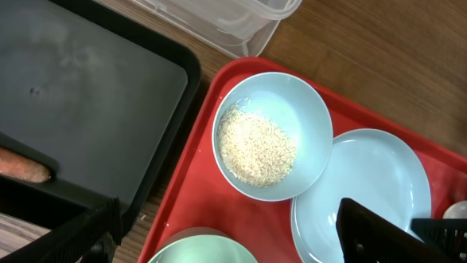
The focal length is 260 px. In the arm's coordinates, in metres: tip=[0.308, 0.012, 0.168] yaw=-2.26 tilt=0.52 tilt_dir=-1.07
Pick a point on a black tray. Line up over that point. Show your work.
Black tray: pixel (122, 147)
Spot straight below the gripper: (194, 156)
Error right in the image ≈ -0.072 m
Error up in the image ≈ 0.010 m
Image right, in the arm's axes = (cos(yaw), sin(yaw)) = (cos(-2.26), sin(-2.26)) = (-0.636, -0.772)
Image up, in the arm's axes = (-sin(yaw), cos(yaw)) = (0.772, -0.636)
Move = error right · image right + error up · image up = -0.072 · (-0.636, -0.772) + 0.010 · (0.772, -0.636) = (0.054, 0.049) m
Goal = tip + move = (0.308, 0.012) + (0.054, 0.049) = (0.362, 0.061) m
Distance to move = √(0.054² + 0.049²) = 0.073 m
Lined up before moving (within 0.02 m)? 0.073 ≥ 0.02, so no
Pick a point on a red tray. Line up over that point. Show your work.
Red tray: pixel (203, 202)
Spot straight below the gripper: (194, 156)
Error right in the image ≈ 0.009 m
Error up in the image ≈ -0.048 m
Image right, in the arm's axes = (cos(yaw), sin(yaw)) = (cos(-2.26), sin(-2.26)) = (-0.636, -0.772)
Image up, in the arm's axes = (-sin(yaw), cos(yaw)) = (0.772, -0.636)
Move = error right · image right + error up · image up = 0.009 · (-0.636, -0.772) + (-0.048) · (0.772, -0.636) = (-0.043, 0.024) m
Goal = tip + move = (0.308, 0.012) + (-0.043, 0.024) = (0.265, 0.036) m
Distance to move = √((-0.043)² + 0.024²) = 0.049 m
Lined up before moving (within 0.02 m)? 0.049 ≥ 0.02, so no
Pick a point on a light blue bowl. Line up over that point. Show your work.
Light blue bowl: pixel (274, 92)
Spot straight below the gripper: (194, 156)
Error right in the image ≈ 0.080 m
Error up in the image ≈ 0.068 m
Image right, in the arm's axes = (cos(yaw), sin(yaw)) = (cos(-2.26), sin(-2.26)) = (-0.636, -0.772)
Image up, in the arm's axes = (-sin(yaw), cos(yaw)) = (0.772, -0.636)
Move = error right · image right + error up · image up = 0.080 · (-0.636, -0.772) + 0.068 · (0.772, -0.636) = (0.002, -0.105) m
Goal = tip + move = (0.308, 0.012) + (0.002, -0.105) = (0.310, -0.093) m
Distance to move = √(0.002² + (-0.105)²) = 0.105 m
Lined up before moving (within 0.02 m)? 0.105 ≥ 0.02, so no
